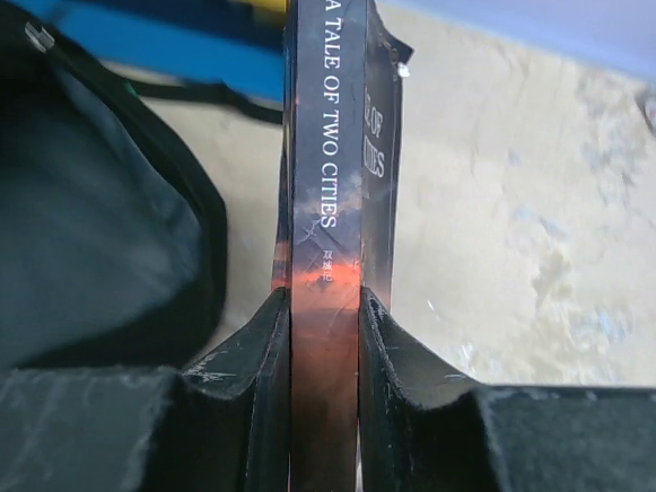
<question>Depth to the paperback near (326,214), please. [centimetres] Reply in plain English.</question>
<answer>The scene depth at the paperback near (326,214) is 11.7 cm.</answer>
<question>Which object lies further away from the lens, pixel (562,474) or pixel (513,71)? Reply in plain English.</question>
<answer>For pixel (562,474) versus pixel (513,71), the deeper object is pixel (513,71).</answer>
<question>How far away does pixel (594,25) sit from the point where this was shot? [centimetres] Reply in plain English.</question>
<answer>Along the camera's viewing axis, pixel (594,25) is 56.9 cm out.</answer>
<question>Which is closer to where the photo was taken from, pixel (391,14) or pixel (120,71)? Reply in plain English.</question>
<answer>Of pixel (391,14) and pixel (120,71), nearest the camera position is pixel (120,71).</answer>
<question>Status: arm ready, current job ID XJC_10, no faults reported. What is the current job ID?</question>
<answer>The current job ID is XJC_10.</answer>
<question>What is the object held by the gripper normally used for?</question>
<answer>Reading</answer>
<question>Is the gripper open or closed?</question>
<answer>The gripper is closed around an object.</answer>
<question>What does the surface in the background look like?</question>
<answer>It is a pale, off-white surface with worn, greyish patches.</answer>
